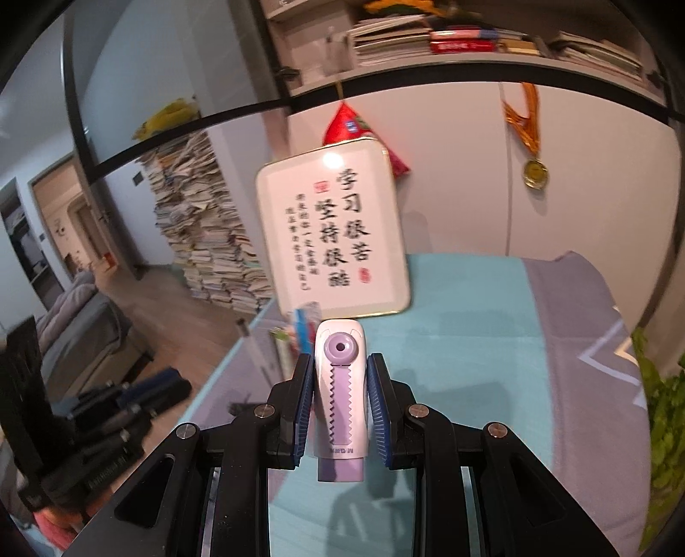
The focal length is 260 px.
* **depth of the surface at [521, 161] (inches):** 15.9
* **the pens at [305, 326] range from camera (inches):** 8.0
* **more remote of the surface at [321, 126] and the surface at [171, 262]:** surface at [171, 262]
